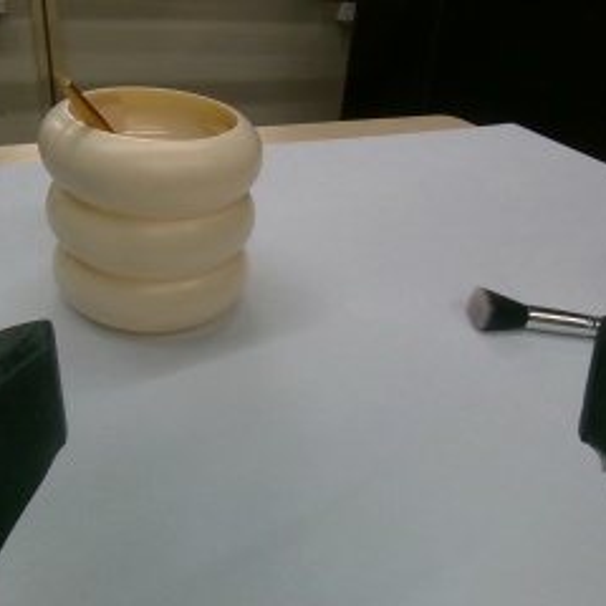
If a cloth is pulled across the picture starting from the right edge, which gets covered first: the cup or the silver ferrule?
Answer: The silver ferrule.
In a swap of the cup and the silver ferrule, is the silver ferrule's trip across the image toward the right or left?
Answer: Left.
